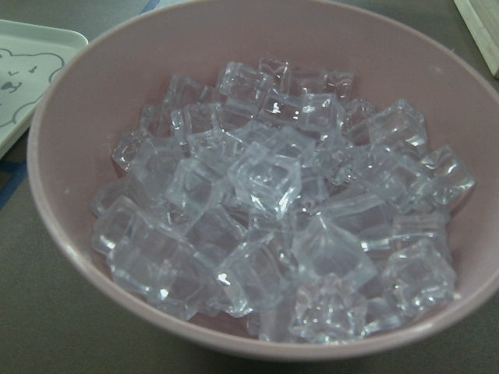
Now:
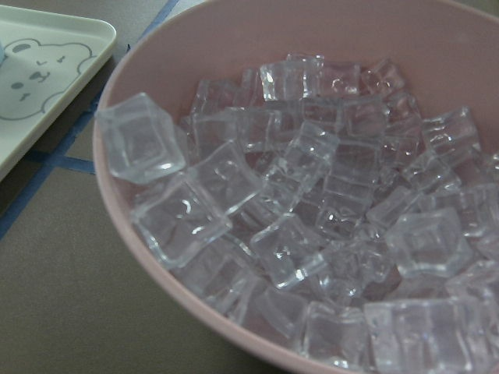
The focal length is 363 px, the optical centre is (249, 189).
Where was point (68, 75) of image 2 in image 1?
[39, 86]
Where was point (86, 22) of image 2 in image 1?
[58, 32]
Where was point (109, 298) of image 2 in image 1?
[79, 306]
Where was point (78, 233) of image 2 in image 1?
[48, 243]
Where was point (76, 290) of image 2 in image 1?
[46, 299]
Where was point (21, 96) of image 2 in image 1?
out of view
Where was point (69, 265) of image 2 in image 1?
[40, 274]
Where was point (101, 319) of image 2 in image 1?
[71, 326]
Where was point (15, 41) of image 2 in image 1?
out of view
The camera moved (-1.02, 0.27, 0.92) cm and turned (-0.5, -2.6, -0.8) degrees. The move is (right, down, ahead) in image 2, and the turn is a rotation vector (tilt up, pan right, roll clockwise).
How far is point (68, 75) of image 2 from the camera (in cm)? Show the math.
In image 1: (39, 86)
Lens distortion: small
Corrected for the turn = (39, 86) rotated by (0.5, 2.6, 0.8) degrees = (61, 82)
Disparity in x = 61 - 68 = -7 px, too small to triangulate
Estimated depth ~ 29.9 cm
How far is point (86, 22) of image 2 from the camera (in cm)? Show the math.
In image 1: (58, 32)
Lens distortion: small
Corrected for the turn = (58, 32) rotated by (0.5, 2.6, 0.8) degrees = (80, 29)
Disparity in y = 29 - 22 = 7 px, too small to triangulate
Estimated depth ~ 33.4 cm
